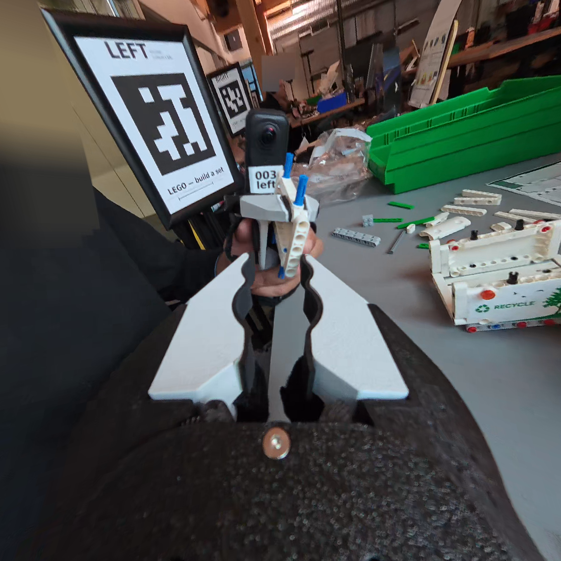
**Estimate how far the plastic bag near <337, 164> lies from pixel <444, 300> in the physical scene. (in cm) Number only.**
41.4

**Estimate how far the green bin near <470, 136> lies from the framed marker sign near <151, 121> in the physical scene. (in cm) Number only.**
54.7

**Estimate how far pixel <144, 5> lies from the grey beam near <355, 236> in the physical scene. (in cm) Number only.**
458.8

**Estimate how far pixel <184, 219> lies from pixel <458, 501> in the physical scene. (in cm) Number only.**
53.7

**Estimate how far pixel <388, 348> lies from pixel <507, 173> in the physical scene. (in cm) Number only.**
51.1

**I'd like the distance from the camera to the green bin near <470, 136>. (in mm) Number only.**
387

